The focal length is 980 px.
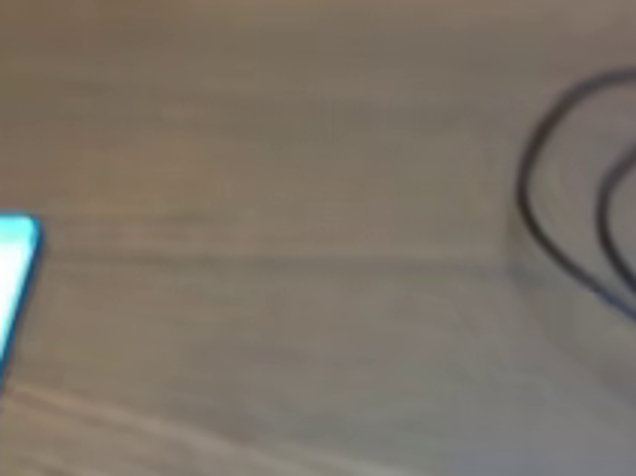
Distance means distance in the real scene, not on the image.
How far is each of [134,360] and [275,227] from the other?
4.09 inches

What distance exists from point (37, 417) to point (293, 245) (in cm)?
15.6

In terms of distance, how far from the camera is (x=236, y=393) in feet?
1.508

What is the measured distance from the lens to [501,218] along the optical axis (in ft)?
1.695

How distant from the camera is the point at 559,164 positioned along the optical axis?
21.11 inches

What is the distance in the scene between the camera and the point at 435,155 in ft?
1.793

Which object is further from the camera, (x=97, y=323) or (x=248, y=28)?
(x=248, y=28)

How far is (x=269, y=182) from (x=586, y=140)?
15.8cm

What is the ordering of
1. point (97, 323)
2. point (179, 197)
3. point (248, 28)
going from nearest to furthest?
point (97, 323) < point (179, 197) < point (248, 28)

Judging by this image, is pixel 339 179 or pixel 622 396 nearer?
pixel 622 396

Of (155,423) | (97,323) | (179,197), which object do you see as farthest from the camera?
(179,197)

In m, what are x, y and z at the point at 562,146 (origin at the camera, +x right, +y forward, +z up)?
(0.118, 0.545, 0.046)

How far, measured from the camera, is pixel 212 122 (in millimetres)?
574

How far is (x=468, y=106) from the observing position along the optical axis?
56.7 centimetres

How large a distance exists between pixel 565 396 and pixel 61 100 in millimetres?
332

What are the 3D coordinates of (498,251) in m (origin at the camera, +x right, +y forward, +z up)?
(0.082, 0.504, -0.007)

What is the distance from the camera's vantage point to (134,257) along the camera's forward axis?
0.514 metres

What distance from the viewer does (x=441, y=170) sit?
0.540 meters

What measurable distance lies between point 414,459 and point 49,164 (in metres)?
0.269

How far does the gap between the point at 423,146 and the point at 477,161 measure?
29 mm

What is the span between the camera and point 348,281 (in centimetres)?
49.7

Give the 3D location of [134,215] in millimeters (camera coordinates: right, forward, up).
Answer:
(-100, 533, 13)

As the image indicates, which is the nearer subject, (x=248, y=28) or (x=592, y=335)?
(x=592, y=335)
